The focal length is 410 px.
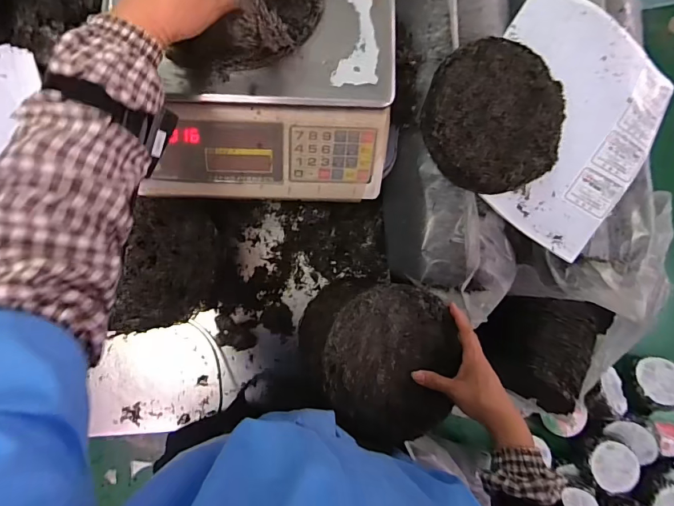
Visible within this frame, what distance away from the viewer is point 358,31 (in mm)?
479

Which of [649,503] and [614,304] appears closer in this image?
[614,304]

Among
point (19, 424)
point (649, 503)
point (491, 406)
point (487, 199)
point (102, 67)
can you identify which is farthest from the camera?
point (649, 503)

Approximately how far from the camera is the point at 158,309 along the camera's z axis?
511 mm

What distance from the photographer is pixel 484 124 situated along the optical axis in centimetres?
57.1

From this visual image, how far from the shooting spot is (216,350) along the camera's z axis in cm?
70.8

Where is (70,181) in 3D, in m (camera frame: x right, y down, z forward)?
(-0.192, -0.051, 0.288)

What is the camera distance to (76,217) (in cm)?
29.3

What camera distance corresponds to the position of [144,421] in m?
0.689

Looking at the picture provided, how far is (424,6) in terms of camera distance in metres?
0.615

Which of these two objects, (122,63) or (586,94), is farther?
(586,94)

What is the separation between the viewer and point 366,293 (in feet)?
1.792

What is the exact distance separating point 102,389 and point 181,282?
316mm

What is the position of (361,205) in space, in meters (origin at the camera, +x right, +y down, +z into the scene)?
(0.041, -0.079, 0.698)

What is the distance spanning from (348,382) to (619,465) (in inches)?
49.62

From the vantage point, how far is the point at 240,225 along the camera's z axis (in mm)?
721

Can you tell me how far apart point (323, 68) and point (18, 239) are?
347 mm

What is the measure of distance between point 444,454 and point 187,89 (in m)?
1.153

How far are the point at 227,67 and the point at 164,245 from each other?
0.791 feet

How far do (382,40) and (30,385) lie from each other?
1.535ft

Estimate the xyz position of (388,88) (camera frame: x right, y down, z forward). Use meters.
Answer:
(0.059, -0.191, 0.483)

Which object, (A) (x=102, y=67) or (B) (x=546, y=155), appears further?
(B) (x=546, y=155)

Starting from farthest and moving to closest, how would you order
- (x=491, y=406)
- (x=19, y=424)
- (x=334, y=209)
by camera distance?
(x=334, y=209) > (x=491, y=406) > (x=19, y=424)
